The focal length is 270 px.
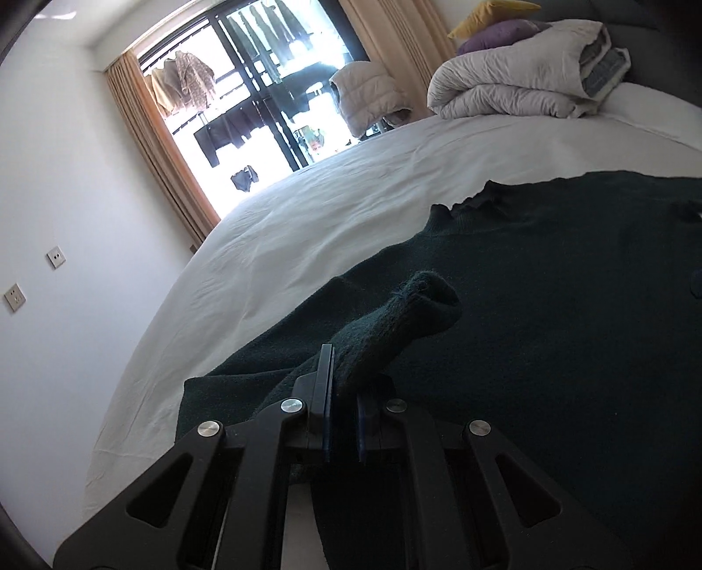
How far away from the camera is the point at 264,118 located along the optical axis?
6.254 ft

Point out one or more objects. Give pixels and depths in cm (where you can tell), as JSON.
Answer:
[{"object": "dark green knit sweater", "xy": [549, 307], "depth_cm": 15.9}, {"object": "bright window", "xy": [246, 101]}, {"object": "folded quilt", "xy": [518, 83], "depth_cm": 56.3}, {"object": "white bed sheet", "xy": [329, 211], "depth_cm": 56.4}]

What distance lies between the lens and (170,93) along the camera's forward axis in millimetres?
1815

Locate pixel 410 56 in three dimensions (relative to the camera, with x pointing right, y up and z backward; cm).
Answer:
(50.6, 179.4, -154.4)

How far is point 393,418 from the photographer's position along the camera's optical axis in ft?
0.23

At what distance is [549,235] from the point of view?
211mm

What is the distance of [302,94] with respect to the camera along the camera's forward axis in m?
2.53

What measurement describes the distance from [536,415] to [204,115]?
3.69 metres

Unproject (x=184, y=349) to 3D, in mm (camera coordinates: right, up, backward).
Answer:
(-243, -98, -355)

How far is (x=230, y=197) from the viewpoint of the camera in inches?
125.90

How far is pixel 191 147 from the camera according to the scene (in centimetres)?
273.0

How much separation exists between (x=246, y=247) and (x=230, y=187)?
313.0 cm

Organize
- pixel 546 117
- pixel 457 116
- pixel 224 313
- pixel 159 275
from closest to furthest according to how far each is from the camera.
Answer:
1. pixel 224 313
2. pixel 546 117
3. pixel 457 116
4. pixel 159 275

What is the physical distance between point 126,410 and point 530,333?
0.51m

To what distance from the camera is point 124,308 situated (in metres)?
1.09

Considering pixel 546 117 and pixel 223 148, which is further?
pixel 223 148

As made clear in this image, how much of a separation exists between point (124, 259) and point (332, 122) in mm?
2619

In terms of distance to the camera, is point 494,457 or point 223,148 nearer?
point 494,457
